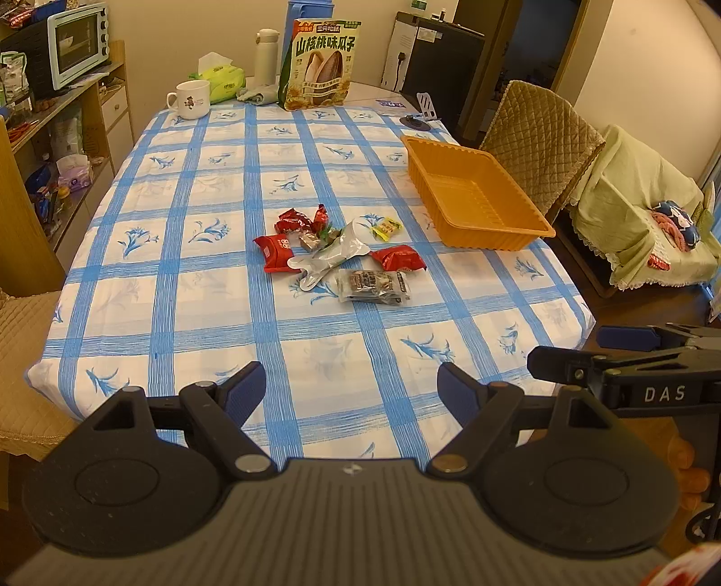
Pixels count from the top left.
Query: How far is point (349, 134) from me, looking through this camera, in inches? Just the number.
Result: 27.9
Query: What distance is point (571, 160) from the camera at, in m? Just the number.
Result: 0.831
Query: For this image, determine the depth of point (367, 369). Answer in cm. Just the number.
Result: 34.4
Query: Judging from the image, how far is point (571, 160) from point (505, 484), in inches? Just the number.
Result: 43.5
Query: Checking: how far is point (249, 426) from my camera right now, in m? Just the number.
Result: 0.282
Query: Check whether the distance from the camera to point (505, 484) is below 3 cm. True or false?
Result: False.
